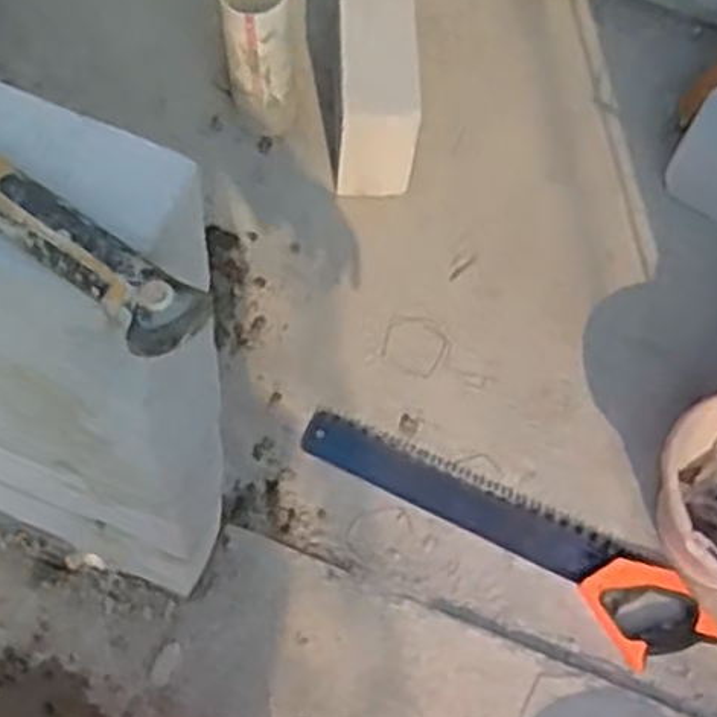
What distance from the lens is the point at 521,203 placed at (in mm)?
1587

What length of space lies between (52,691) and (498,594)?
56.5cm

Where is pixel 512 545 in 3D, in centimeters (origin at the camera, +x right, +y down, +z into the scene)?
(19.9, 24.3, 137.4)

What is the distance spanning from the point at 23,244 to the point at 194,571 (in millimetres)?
830

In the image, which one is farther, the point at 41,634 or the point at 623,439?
the point at 623,439

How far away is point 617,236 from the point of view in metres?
1.570

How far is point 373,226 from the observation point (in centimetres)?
154.9

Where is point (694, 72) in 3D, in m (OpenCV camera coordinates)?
(0.525, -0.447, 1.678)

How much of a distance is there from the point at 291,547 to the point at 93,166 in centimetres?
88.4

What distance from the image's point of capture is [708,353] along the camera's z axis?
1.492m

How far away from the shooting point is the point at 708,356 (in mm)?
1489

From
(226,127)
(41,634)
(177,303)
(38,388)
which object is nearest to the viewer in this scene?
(177,303)

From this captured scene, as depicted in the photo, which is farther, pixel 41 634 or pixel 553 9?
pixel 553 9

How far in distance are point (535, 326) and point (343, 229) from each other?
0.311m

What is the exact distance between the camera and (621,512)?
139.6cm

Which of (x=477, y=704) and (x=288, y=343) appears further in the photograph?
(x=288, y=343)

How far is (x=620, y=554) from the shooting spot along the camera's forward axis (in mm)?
1375

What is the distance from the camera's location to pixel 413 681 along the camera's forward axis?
1279 millimetres

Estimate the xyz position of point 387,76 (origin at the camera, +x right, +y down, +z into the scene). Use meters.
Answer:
(0.037, -0.365, 1.374)

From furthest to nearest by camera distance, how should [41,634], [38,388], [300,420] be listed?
[300,420]
[41,634]
[38,388]

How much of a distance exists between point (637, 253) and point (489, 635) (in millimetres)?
603

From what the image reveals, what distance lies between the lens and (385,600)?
1.318 m

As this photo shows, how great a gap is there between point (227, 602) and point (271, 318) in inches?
15.66
